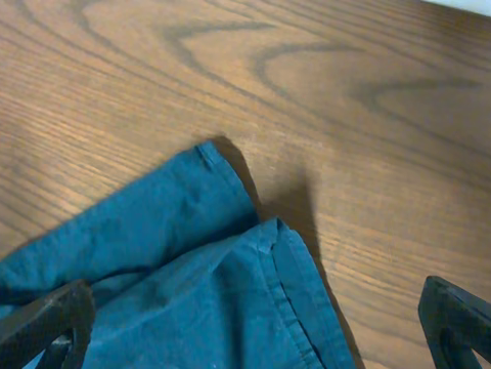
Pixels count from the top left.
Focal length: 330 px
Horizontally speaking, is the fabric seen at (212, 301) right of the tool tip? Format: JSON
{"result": false}

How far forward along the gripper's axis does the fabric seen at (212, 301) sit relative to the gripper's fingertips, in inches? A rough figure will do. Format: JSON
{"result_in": 6}

